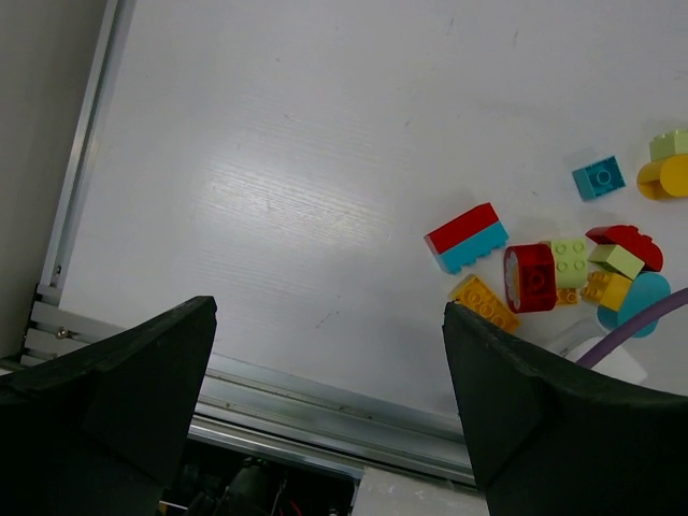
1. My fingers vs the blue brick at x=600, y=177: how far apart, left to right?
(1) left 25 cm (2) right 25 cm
(2)
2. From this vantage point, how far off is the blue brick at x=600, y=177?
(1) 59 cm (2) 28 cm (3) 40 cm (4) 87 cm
(3)
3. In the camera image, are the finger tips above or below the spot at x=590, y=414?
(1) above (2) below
(1)
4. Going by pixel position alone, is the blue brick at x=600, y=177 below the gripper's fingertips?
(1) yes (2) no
(2)
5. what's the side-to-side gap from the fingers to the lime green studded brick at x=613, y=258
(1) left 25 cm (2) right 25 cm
(2)
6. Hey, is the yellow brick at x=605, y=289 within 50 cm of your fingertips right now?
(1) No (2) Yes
(2)
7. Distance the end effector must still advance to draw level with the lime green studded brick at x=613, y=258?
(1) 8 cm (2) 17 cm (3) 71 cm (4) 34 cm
(2)
